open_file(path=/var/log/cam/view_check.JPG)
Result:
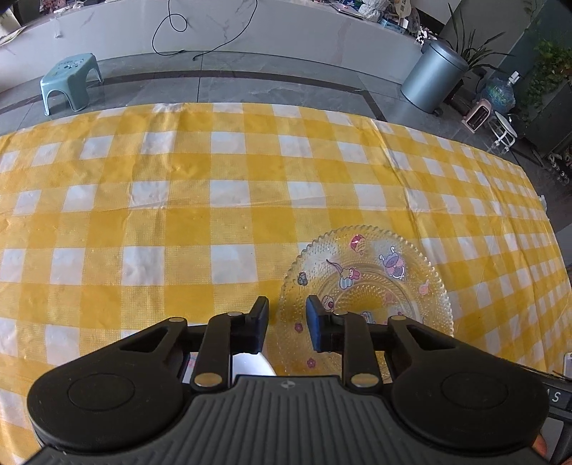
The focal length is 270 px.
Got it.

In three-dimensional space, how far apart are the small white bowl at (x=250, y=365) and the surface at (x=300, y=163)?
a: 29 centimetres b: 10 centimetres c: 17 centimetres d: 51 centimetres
c
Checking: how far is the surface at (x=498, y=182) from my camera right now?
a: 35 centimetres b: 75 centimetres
a
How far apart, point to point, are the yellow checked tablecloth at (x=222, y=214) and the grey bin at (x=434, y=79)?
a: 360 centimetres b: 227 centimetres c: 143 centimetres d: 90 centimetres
c
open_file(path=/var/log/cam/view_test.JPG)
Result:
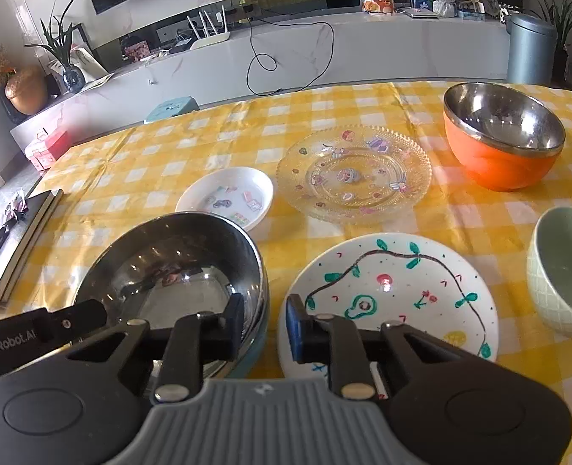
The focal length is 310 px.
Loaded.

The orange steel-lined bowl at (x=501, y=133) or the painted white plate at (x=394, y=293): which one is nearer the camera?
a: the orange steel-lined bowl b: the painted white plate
b
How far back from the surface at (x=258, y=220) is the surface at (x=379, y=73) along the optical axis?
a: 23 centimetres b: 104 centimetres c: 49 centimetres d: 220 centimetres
b
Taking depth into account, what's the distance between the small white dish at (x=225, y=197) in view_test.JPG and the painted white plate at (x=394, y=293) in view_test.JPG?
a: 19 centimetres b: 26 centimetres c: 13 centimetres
a
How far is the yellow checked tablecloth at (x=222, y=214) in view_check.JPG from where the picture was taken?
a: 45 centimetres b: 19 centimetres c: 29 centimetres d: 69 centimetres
b
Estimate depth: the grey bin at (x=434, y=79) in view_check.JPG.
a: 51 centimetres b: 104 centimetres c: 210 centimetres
b
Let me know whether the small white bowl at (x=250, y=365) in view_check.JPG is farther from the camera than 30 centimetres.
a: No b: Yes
a
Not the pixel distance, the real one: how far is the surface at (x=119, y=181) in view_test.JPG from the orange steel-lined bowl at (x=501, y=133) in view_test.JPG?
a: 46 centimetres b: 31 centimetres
a
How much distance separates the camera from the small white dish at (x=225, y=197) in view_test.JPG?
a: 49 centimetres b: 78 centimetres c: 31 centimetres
c
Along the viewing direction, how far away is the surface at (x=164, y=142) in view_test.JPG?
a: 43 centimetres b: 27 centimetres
a
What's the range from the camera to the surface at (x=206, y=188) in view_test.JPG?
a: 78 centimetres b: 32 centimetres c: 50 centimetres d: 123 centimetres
b
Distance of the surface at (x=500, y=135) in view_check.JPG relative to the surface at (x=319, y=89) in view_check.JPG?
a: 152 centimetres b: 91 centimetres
a
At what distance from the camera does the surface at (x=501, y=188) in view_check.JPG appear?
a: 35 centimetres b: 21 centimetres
a
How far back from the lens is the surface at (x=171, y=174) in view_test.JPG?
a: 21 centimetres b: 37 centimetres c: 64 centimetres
b
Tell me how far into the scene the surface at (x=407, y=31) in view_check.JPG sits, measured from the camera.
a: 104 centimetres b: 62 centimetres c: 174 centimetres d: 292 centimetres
a
